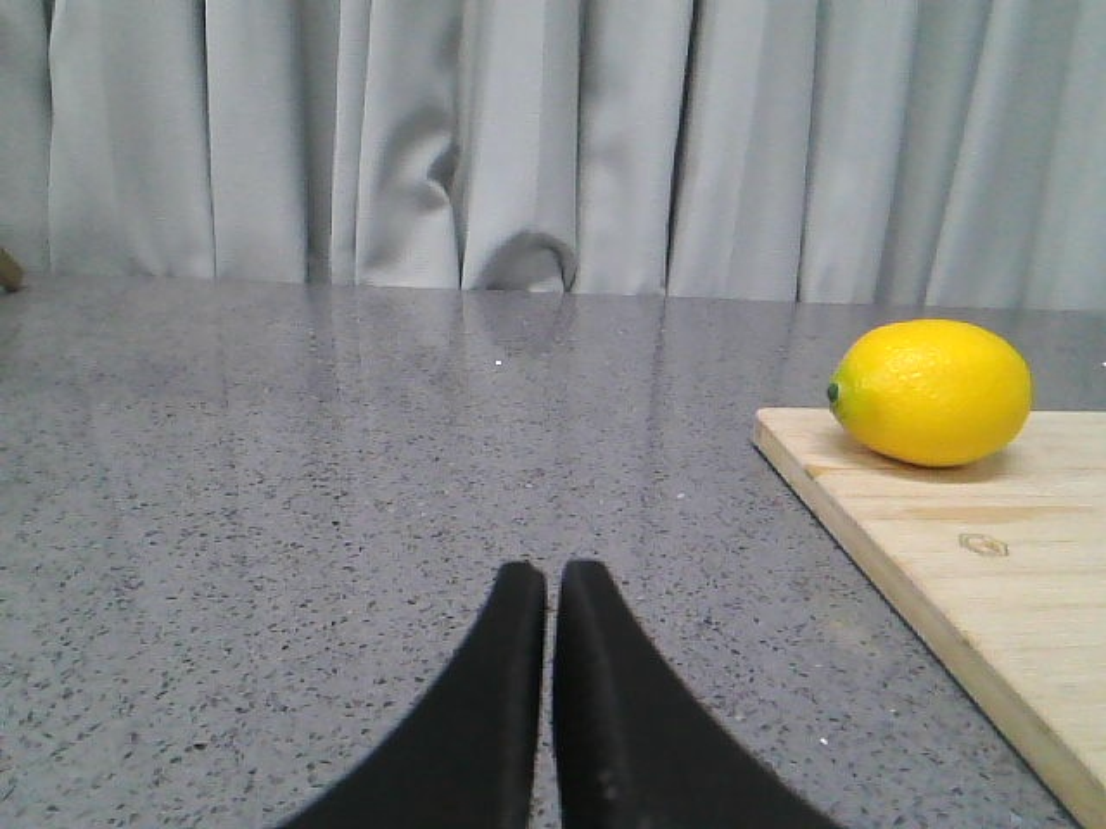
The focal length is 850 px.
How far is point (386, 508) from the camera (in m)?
0.347
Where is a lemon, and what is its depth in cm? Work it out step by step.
Pixel: (934, 391)
Endpoints: (930, 320), (930, 467)
Size in the image = 467 - 320 = 147 px
Physical size ≈ 6.2 cm
Depth = focal length × physical size / size in the image = 850 × 6.2 / 147 = 35.9 cm
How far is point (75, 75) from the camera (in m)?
0.634
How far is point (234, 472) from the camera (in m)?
0.370
